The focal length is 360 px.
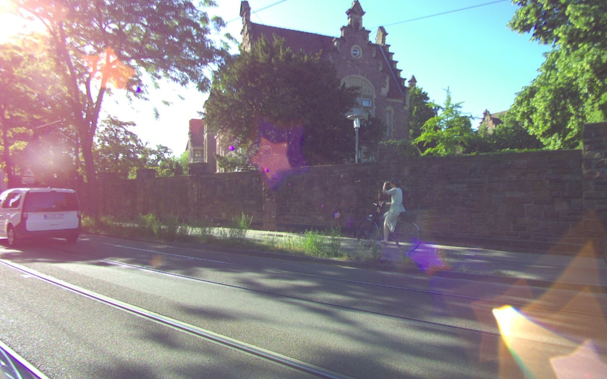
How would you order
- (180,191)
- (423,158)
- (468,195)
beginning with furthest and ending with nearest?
(180,191)
(423,158)
(468,195)

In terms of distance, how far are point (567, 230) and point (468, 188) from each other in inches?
87.6

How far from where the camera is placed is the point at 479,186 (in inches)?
358

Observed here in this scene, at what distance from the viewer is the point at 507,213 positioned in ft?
28.5

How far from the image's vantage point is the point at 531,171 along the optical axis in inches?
330

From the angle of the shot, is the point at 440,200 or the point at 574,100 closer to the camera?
the point at 440,200

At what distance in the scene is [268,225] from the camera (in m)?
13.4

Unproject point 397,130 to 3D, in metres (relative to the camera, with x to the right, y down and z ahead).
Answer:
(9.73, -5.92, 37.68)

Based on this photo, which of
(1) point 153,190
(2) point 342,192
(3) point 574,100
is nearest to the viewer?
(2) point 342,192

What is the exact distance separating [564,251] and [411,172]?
392 cm

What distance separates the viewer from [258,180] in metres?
13.8

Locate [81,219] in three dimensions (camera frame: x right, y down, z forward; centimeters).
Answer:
(-680, 88, 1101)

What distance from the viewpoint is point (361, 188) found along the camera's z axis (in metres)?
11.1

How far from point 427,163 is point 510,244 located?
2780 mm

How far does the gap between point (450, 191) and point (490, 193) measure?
95cm

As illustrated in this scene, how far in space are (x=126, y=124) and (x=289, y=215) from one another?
39.2 metres

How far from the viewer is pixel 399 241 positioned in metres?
8.74

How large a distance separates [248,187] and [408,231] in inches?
291

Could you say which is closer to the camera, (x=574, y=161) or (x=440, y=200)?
(x=574, y=161)

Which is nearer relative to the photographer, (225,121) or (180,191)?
(180,191)

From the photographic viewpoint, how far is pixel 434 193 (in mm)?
9732

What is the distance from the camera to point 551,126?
47.5ft

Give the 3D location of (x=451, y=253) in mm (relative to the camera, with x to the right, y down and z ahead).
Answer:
(3454, 1439, 8456)
